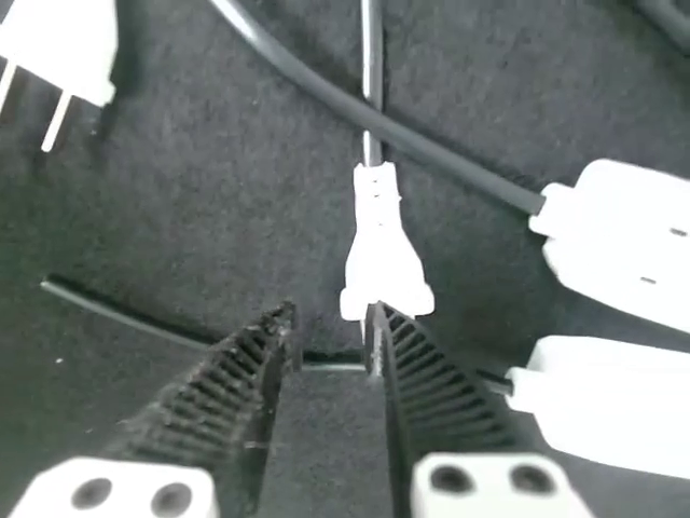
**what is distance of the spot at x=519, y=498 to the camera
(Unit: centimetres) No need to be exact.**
I'd say 7 cm.

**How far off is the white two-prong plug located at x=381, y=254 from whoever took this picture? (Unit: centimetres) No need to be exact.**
Roughly 12 cm.

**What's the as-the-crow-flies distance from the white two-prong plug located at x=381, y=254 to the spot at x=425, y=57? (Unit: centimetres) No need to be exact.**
Best guess: 5 cm.

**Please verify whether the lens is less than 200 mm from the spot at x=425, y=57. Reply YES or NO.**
YES

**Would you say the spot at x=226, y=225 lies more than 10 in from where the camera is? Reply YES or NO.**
NO

